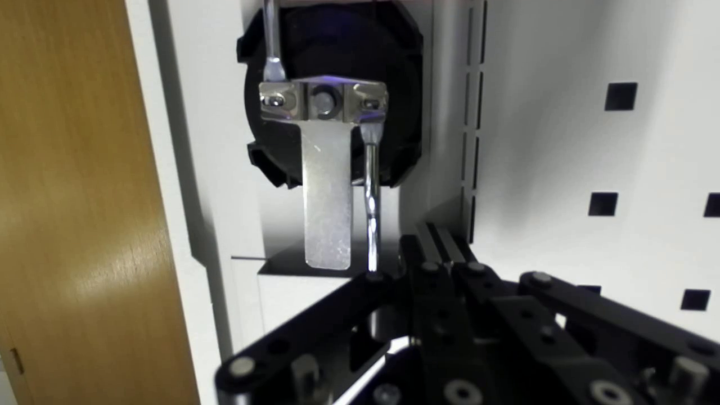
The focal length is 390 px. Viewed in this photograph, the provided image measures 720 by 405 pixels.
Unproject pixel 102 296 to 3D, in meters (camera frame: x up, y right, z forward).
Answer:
(-0.321, -0.852, 1.305)

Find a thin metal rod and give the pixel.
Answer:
(372, 208)

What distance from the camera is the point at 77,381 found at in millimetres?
1408

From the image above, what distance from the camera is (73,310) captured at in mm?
1322

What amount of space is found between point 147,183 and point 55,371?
0.83 metres

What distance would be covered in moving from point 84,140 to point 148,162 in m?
0.20

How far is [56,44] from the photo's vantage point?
1084mm

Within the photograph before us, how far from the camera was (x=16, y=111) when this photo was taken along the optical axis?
3.732ft

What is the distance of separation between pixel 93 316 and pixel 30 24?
92.4 centimetres

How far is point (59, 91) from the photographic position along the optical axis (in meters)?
1.12

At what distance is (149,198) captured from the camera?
1206 mm

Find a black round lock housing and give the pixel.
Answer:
(399,67)

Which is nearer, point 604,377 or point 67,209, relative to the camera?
point 604,377

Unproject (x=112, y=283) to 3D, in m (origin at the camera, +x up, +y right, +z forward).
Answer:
(-0.274, -0.811, 1.291)

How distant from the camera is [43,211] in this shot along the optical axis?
4.013 ft

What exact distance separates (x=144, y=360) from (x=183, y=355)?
145mm

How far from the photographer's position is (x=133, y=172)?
118.5cm

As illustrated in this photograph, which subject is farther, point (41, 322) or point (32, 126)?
point (41, 322)

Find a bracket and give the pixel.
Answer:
(284, 102)

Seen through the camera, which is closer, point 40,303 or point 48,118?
point 48,118
